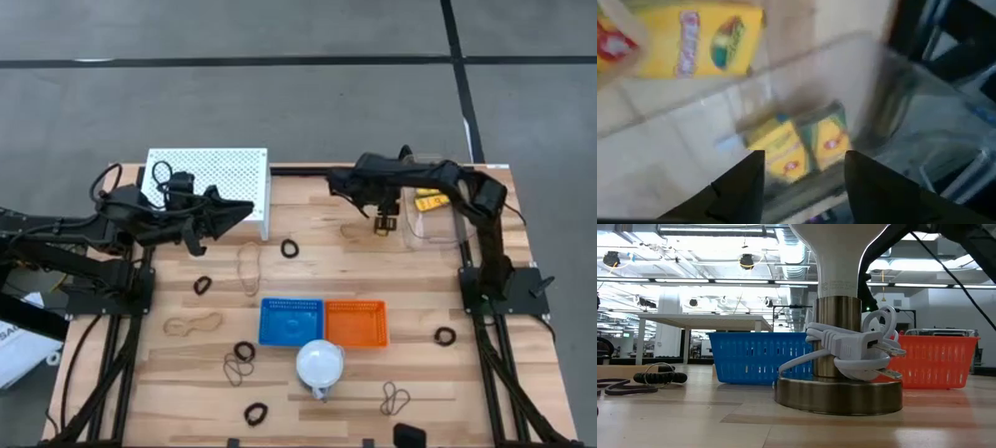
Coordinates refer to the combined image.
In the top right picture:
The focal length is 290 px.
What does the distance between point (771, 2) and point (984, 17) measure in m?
0.182

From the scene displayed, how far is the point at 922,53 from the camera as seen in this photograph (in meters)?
0.222

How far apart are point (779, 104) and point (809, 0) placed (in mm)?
77

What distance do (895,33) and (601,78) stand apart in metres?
0.186

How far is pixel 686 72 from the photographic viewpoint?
13.0 cm

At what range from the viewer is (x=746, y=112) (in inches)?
7.58

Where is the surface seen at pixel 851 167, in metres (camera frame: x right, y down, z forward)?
(0.018, 0.019, 0.098)

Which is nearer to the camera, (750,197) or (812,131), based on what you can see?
(750,197)

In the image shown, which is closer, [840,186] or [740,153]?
[740,153]

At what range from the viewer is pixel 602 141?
0.151 metres

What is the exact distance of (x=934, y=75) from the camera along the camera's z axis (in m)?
0.230

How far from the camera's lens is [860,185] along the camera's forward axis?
0.297 ft

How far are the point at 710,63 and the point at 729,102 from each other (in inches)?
1.90

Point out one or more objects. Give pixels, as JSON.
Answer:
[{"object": "yellow packs", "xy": [829, 142]}]

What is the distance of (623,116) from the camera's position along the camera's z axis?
0.481 feet

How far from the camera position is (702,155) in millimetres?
202

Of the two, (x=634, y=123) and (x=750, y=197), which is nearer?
(x=750, y=197)

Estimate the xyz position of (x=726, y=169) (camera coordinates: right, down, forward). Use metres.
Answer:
(-0.057, 0.047, 0.229)
